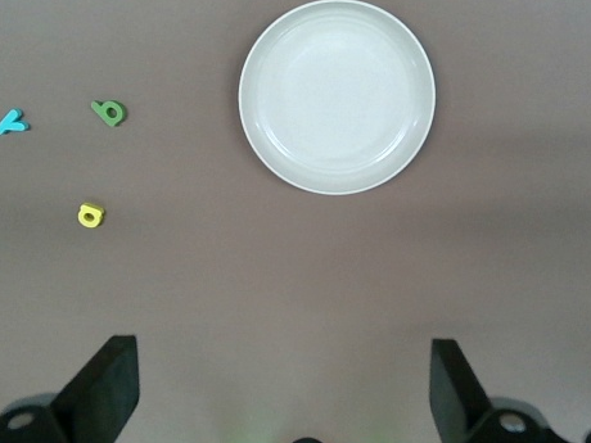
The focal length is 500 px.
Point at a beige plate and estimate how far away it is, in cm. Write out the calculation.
Position in the image: (338, 96)
Edge pixels: (238, 96), (434, 96)
Size in the image = 434 - 238 = 196 px
Physical size ~ 19.9 cm
Distance from the camera = focal length * physical size / size in the image = 500 * 19.9 / 196 = 50.8 cm
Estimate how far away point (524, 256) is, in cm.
57.6
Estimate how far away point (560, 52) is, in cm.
51.0
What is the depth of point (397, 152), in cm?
52.9
